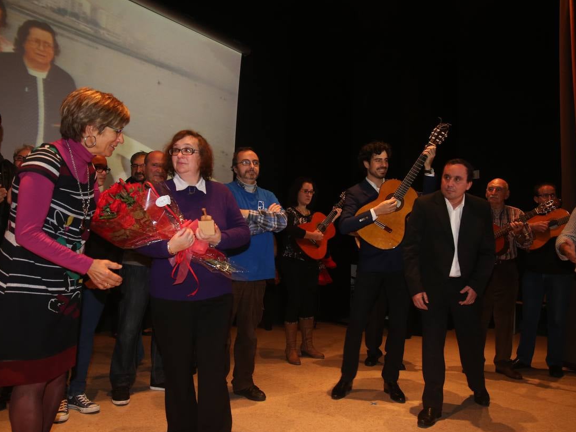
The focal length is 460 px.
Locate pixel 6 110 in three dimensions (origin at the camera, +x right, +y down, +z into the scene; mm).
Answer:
(-2404, -898, 4092)

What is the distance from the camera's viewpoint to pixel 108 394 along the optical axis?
3.43 meters

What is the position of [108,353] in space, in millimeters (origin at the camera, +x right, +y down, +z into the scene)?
(-1768, 1357, 4656)

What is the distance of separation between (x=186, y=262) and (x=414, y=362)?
3246 mm

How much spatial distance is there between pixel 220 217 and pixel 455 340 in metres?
4.34

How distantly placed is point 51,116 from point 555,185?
6.03 metres

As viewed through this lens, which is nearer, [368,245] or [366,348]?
[368,245]

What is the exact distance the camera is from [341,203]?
477cm

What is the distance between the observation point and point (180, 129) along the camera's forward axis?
207 inches

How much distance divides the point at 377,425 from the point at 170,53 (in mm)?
4381

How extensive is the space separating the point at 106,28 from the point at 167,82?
31.1 inches

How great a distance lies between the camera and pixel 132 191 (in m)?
1.95

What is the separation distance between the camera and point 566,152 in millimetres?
4551

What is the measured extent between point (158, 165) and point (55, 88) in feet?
5.87

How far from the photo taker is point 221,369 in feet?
7.15

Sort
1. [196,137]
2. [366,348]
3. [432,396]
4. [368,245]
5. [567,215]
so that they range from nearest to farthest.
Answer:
[196,137]
[432,396]
[368,245]
[567,215]
[366,348]

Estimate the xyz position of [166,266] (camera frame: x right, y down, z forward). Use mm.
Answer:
(-557, 235, 2171)

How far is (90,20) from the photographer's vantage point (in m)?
4.59

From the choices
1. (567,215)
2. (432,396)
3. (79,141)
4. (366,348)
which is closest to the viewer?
(79,141)

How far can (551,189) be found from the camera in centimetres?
460

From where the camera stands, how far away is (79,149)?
72.8 inches

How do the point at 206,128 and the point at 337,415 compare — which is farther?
the point at 206,128

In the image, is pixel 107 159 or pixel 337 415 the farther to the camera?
pixel 107 159
